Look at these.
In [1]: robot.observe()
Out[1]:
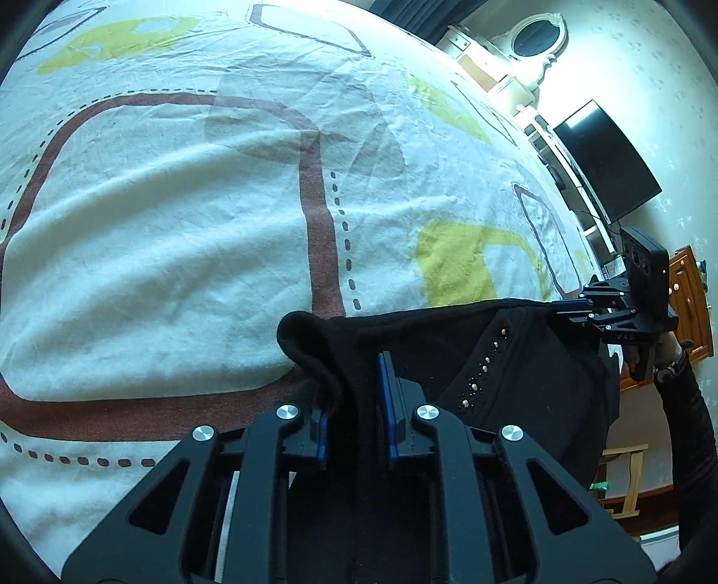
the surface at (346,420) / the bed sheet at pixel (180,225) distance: 11.4 cm.
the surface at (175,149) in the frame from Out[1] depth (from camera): 11.9 cm.
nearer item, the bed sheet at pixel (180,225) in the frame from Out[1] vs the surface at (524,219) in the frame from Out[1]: The bed sheet at pixel (180,225) in the frame from Out[1].
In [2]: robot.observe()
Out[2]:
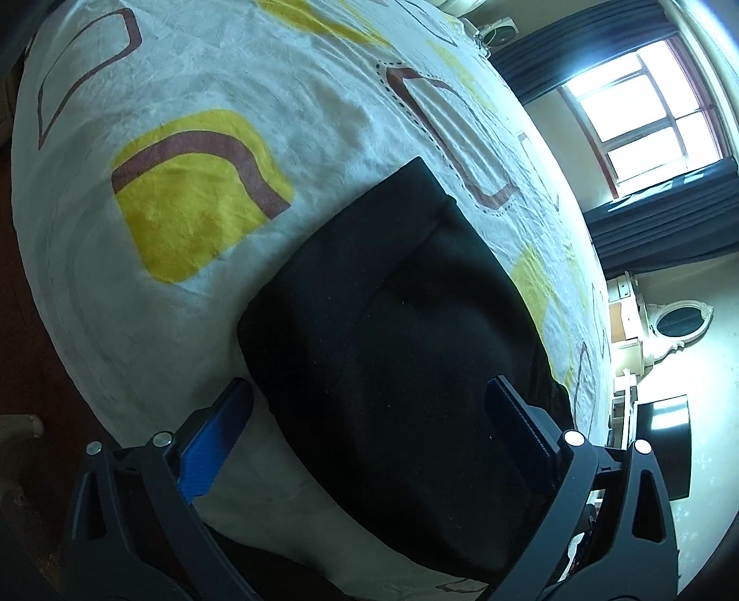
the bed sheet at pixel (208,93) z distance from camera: 10.7 cm.
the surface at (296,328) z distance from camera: 10.0 cm.
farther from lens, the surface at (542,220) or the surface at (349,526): The surface at (542,220).
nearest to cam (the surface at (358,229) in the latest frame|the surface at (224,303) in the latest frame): The surface at (224,303) in the latest frame.
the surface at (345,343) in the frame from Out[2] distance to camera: 11.5 cm.
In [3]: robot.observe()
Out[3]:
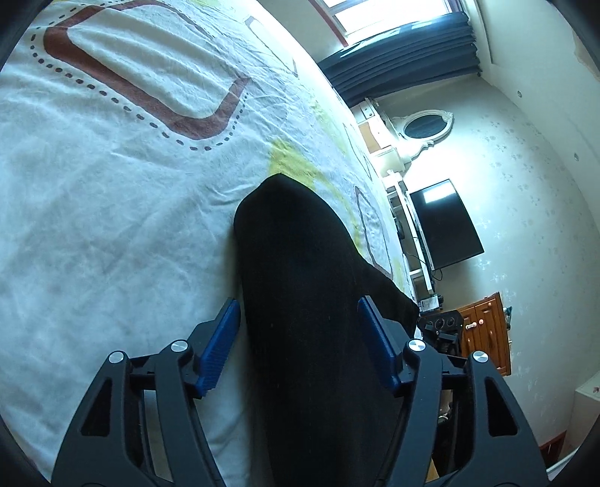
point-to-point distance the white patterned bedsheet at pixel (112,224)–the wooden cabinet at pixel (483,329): 188.4 cm.
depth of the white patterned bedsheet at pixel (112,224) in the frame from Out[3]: 7.8 cm.
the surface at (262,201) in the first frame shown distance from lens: 13.7 cm.
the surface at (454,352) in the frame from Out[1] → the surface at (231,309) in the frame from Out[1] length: 12.3 cm.
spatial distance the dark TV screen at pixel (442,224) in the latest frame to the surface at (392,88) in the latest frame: 219.7 cm.
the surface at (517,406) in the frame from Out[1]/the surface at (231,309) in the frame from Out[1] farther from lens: The surface at (517,406) in the frame from Out[1].
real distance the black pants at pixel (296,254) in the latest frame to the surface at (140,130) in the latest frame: 12.3 cm.
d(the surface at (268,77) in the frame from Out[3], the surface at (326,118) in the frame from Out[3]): 28.9 cm.
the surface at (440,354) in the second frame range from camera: 14.6 cm.
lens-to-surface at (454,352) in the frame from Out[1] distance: 15.4 cm.
